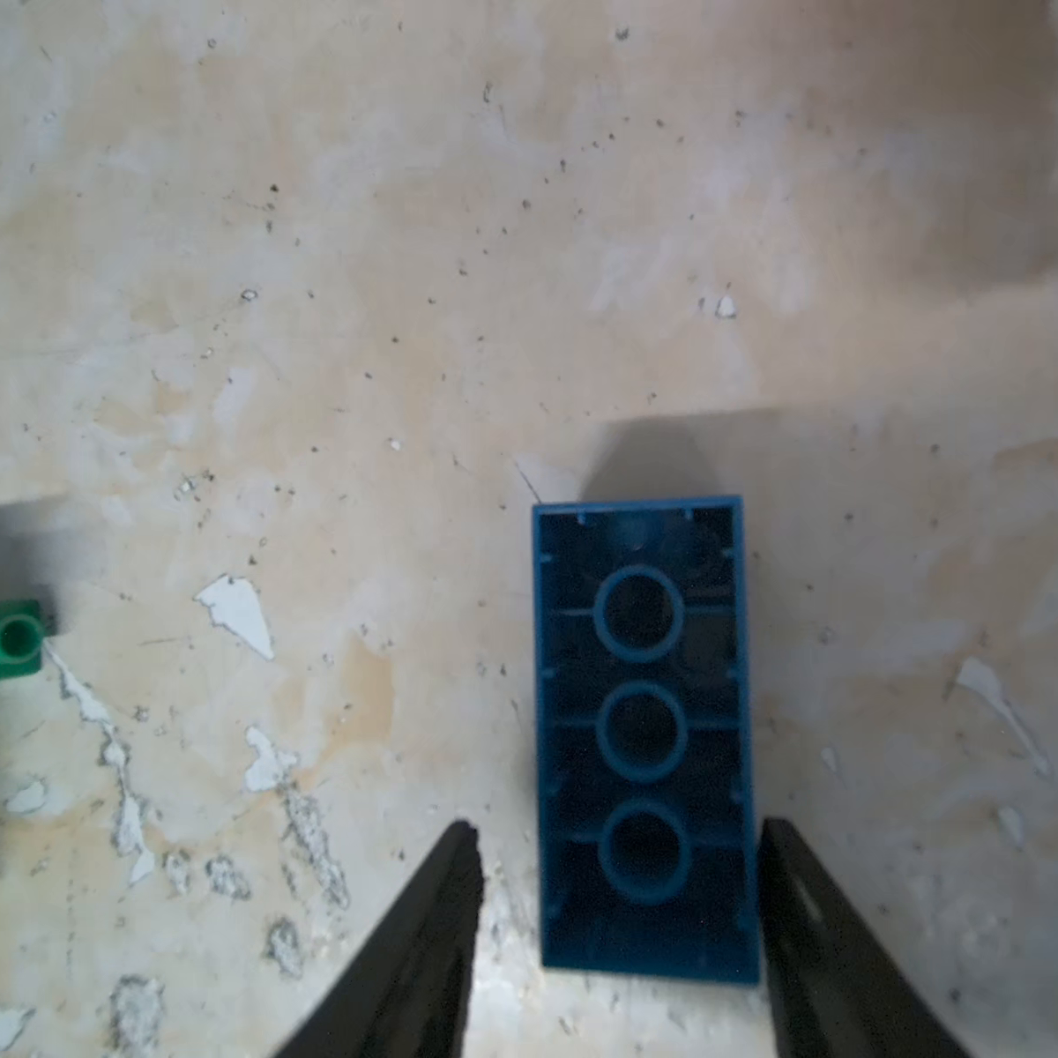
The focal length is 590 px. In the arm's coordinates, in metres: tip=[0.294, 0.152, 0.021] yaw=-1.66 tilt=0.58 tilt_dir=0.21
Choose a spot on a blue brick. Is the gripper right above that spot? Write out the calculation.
Blue brick: at (647, 843)
Where the gripper would land: (604, 853)
Error right in the image ≈ 0.007 m
Error up in the image ≈ 0.003 m
Image right, in the arm's axes = (cos(yaw), sin(yaw)) = (cos(-1.66), sin(-1.66)) = (-0.089, -0.996)
Image up, in the arm's axes = (-sin(yaw), cos(yaw)) = (0.996, -0.089)
Move = error right × image right + error up × image up = 0.007 × (-0.089, -0.996) + 0.003 × (0.996, -0.089) = (0.002, -0.007) m
New position = tip + move = (0.294, 0.152) + (0.002, -0.007) = (0.296, 0.145) m
Length of the move = √(0.002² + (-0.007)²) = 0.007 m
Lined up (within 0.02 m)? 0.007 < 0.02, so yes
